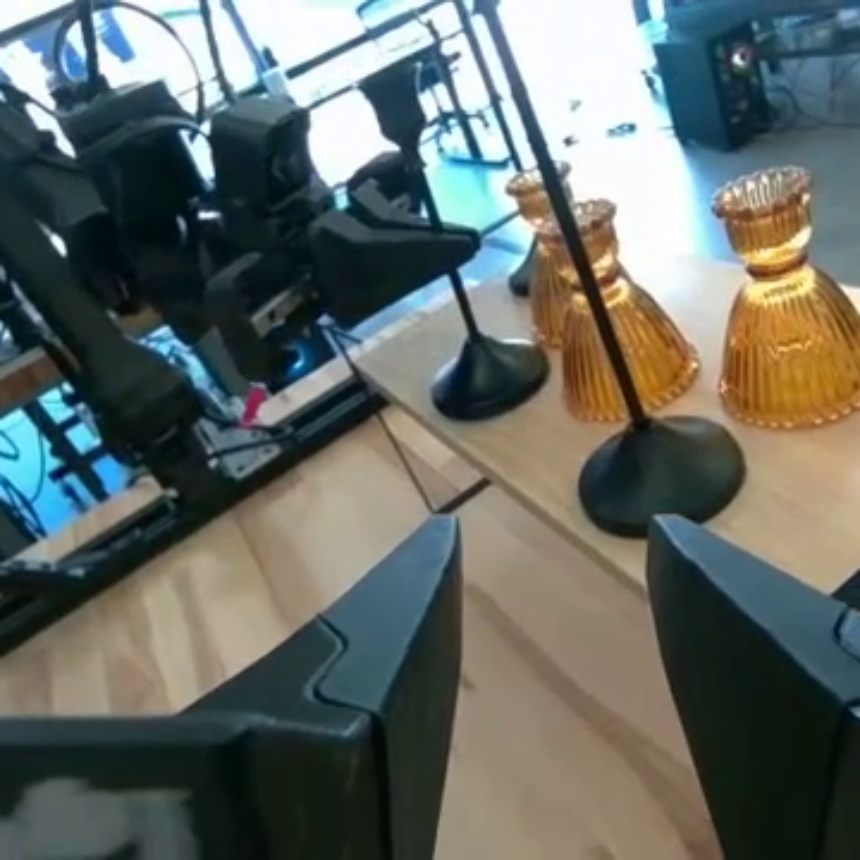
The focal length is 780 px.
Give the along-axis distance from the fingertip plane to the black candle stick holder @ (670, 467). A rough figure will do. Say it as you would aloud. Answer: One hundred eighty-five millimetres.
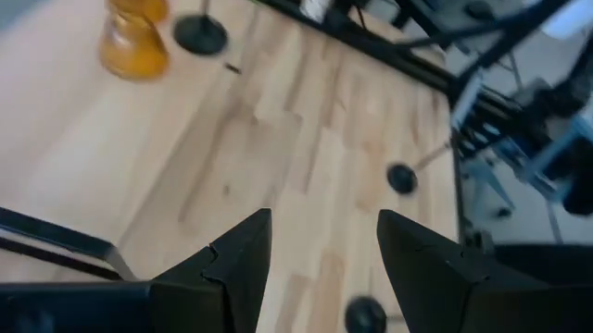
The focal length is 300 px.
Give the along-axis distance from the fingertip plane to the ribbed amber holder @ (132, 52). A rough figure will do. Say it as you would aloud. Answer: Two hundred twenty-nine millimetres.
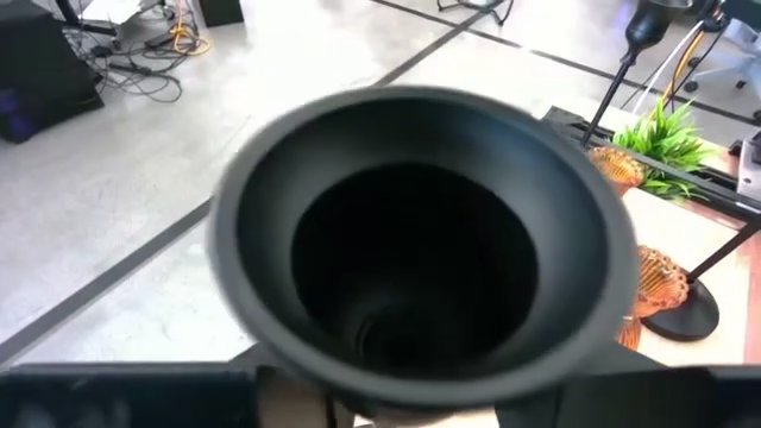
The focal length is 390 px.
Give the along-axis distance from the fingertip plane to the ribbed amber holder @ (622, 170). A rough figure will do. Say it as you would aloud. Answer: One hundred fifty-two millimetres.
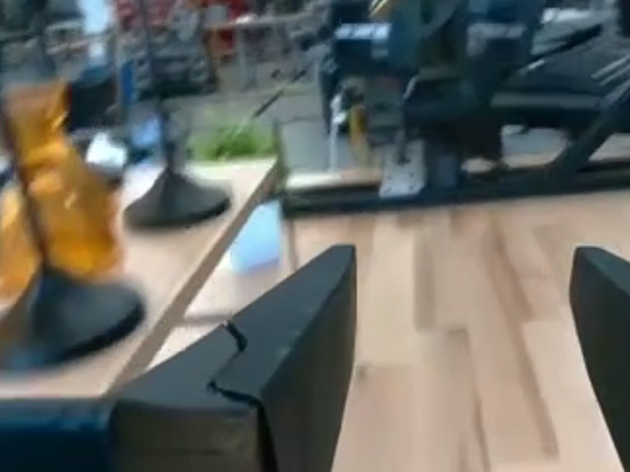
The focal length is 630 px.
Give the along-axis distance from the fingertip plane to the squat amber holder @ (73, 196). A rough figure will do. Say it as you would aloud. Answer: One hundred seventy-eight millimetres.
